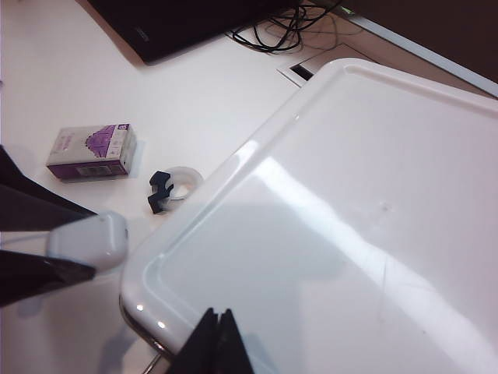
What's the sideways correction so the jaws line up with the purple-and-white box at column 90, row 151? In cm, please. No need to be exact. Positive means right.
-16

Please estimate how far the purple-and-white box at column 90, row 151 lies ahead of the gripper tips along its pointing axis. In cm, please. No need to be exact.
25

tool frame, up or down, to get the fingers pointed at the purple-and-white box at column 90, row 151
down

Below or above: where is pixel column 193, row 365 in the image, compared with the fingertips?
below

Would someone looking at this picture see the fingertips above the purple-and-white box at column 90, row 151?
no

